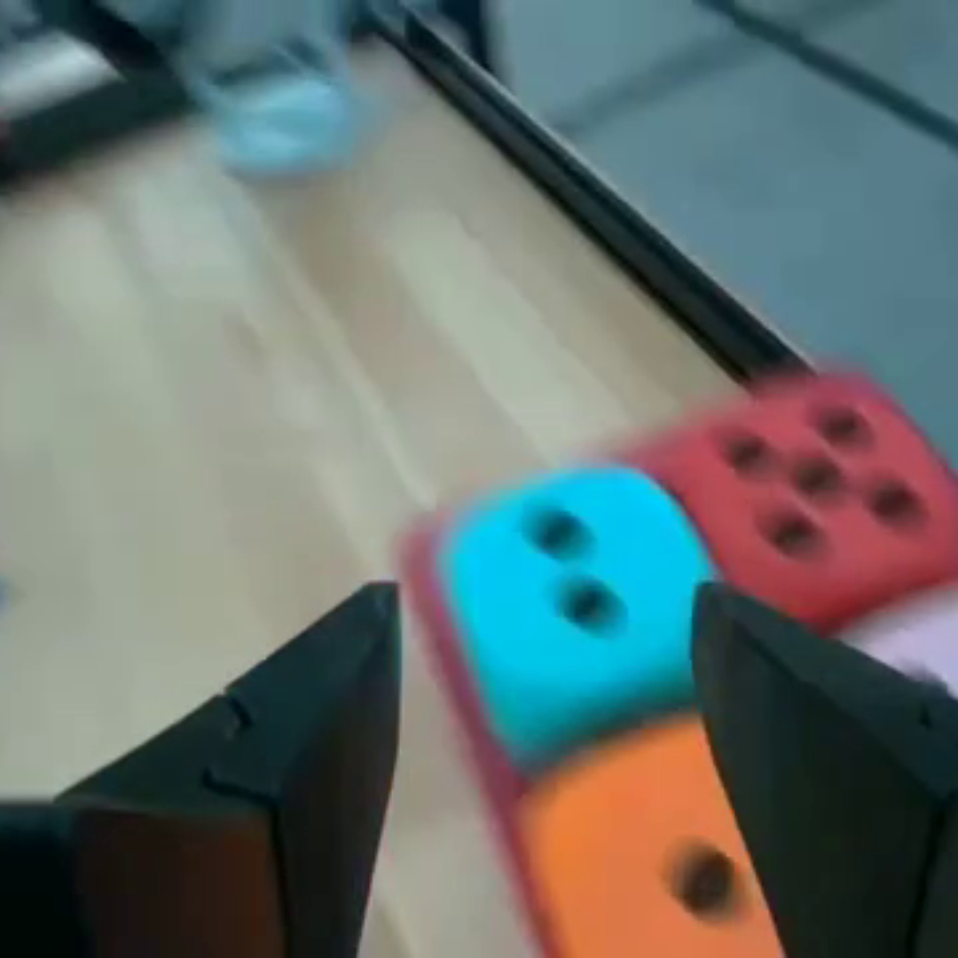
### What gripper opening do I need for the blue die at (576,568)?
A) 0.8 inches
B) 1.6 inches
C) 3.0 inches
C)

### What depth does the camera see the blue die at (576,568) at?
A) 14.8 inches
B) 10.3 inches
B)

